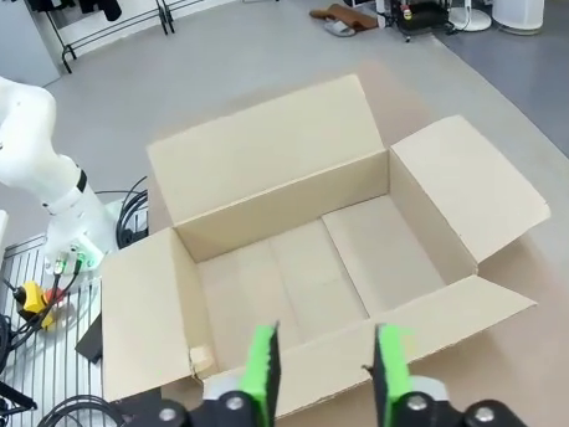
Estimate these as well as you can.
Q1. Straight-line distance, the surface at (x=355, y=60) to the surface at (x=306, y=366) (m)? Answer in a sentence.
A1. The surface at (x=355, y=60) and the surface at (x=306, y=366) sit about 2.63 m from each other.

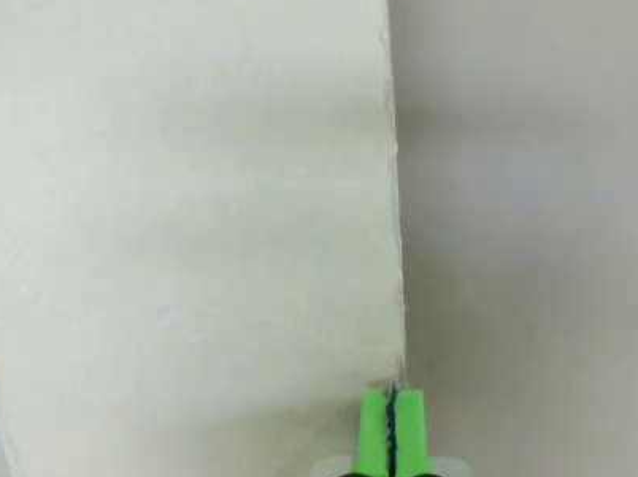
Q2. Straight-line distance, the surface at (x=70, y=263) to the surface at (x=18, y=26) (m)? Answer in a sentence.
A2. The surface at (x=70, y=263) and the surface at (x=18, y=26) sit about 0.07 m from each other.

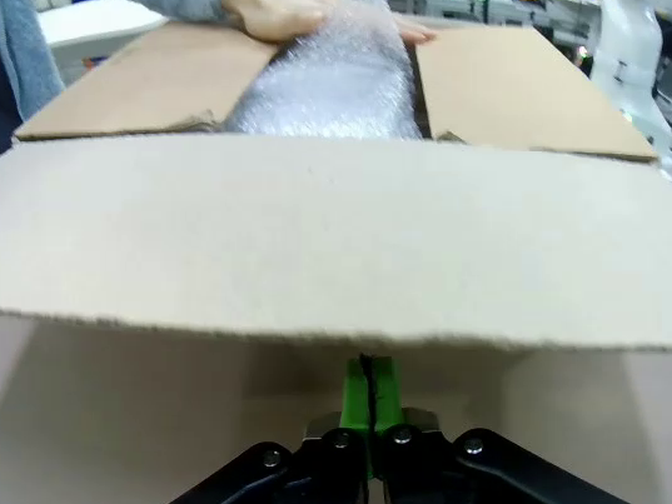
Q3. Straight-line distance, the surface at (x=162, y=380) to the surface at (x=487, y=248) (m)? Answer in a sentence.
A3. The surface at (x=162, y=380) and the surface at (x=487, y=248) sit about 0.18 m from each other.

